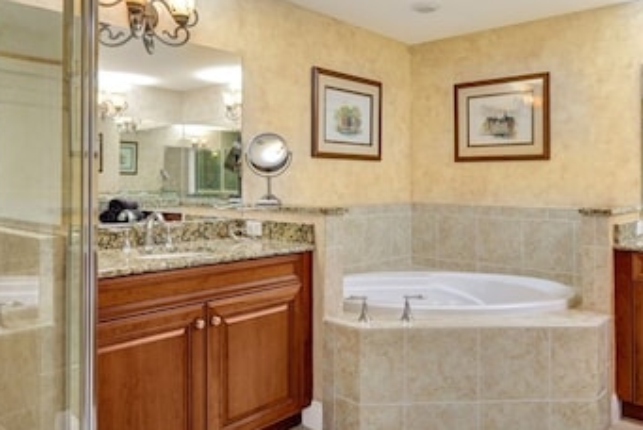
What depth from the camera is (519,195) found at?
3.45m

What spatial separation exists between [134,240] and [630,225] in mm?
2471

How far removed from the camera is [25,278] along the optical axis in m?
1.80

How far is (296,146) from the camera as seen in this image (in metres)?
3.17

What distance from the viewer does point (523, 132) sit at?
11.2 feet

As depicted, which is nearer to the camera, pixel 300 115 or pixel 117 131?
pixel 117 131

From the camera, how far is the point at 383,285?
3.38 meters

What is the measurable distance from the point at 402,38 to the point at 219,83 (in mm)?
1624

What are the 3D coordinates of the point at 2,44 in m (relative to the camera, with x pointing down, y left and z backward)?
(-0.63, 1.17, -1.97)

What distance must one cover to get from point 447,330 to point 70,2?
194cm

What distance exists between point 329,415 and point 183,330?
863 mm

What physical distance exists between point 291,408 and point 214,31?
1.92 m

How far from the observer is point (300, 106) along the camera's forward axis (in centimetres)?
318

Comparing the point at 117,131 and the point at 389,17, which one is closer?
the point at 117,131

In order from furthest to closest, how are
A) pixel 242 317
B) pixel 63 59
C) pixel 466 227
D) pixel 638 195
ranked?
pixel 466 227 > pixel 638 195 > pixel 242 317 > pixel 63 59

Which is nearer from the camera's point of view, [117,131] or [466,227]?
[117,131]

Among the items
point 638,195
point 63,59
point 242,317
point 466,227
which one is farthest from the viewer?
point 466,227

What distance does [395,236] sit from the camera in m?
3.81

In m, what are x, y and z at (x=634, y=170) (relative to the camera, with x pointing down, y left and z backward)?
(-0.26, -1.85, -2.96)

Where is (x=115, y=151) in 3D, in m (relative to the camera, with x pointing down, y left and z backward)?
(-0.30, 0.94, -2.47)

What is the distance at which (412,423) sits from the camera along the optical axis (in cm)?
238

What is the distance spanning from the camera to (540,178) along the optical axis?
336 cm

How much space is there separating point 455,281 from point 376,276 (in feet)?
1.72
